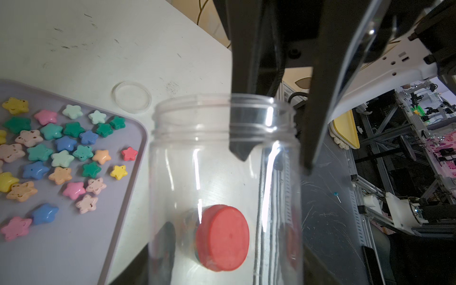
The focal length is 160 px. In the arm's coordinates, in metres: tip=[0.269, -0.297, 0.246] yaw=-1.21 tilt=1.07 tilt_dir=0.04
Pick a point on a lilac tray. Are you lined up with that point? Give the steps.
Lilac tray: at (65, 251)
Where the gripper would land if lowered vertically: (160, 236)
Offset right in the picture ≈ -0.115 m
Offset up in the picture ≈ -0.018 m
Picture right, in the arm's axes = (cos(yaw), sin(yaw)) = (cos(-1.21), sin(-1.21)) = (0.353, -0.936)
Picture up, in the arm's axes = (-sin(yaw), cos(yaw)) = (0.936, 0.353)
Move = offset right * picture right + offset up * picture up = -0.115 * (0.353, -0.936) + (-0.018) * (0.936, 0.353) = (-0.057, 0.101) m
Goal = tip + move = (0.269, -0.297) + (-0.057, 0.101) = (0.212, -0.196) m
Distance to move = sqrt((-0.057)^2 + 0.101^2) = 0.116 m
Lined up (within 0.02 m)? 0.116 >= 0.02, so no
